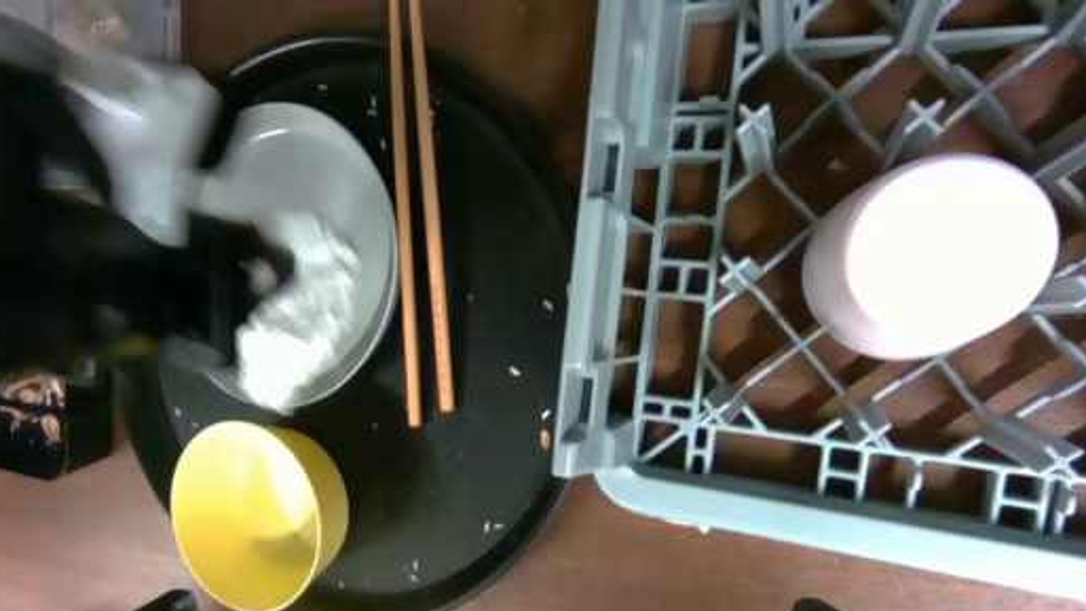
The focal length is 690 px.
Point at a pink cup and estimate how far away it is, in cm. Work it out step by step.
Pixel: (930, 252)
Endpoints: (888, 172), (973, 342)
Size in the image = sqrt((973 - 888)^2 + (342 - 172)^2) = 190 px
Actual size ≈ 6.2 cm
Distance = focal length * actual size / size in the image = 690 * 6.2 / 190 = 22.5 cm
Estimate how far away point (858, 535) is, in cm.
29.8
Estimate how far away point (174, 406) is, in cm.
50.4
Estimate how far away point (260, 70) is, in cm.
42.5
